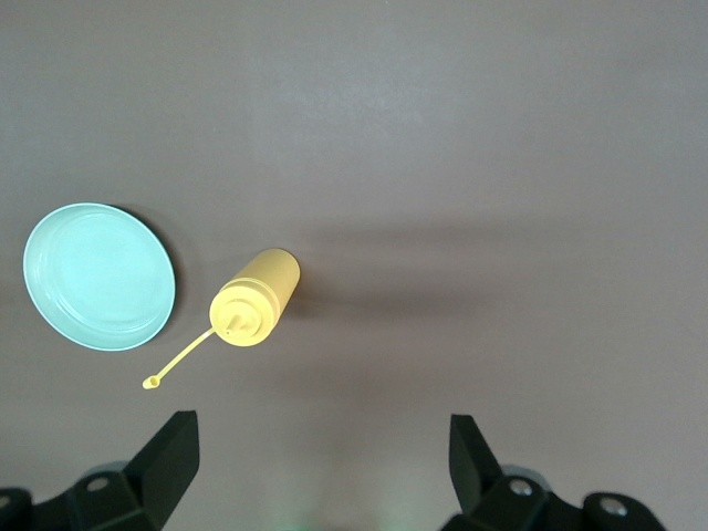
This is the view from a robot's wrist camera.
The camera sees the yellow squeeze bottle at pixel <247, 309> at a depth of 39.0 cm.
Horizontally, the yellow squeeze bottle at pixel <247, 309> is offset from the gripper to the left.
